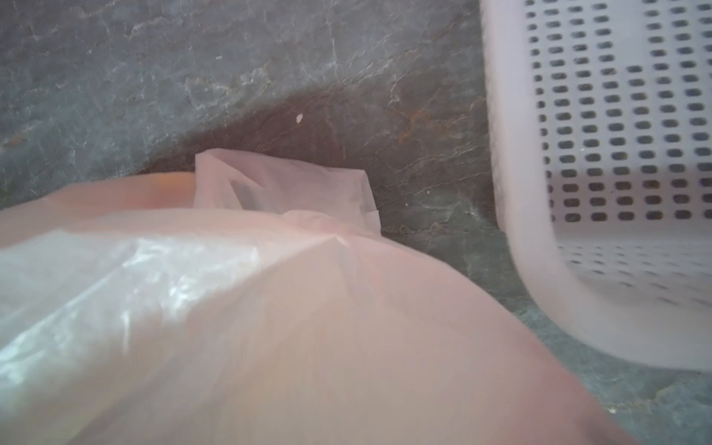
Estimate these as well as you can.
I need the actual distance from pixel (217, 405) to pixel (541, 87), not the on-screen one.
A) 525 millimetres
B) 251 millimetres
B
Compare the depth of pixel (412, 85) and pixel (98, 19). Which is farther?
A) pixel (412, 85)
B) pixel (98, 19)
B
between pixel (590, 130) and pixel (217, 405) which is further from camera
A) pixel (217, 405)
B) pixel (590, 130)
B
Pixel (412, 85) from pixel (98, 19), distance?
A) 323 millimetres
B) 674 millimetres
A
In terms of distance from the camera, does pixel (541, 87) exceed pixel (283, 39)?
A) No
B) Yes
A
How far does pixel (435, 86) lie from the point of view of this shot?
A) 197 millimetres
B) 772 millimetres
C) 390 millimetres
A
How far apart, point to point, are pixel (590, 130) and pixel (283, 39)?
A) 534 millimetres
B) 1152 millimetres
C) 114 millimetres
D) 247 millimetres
D
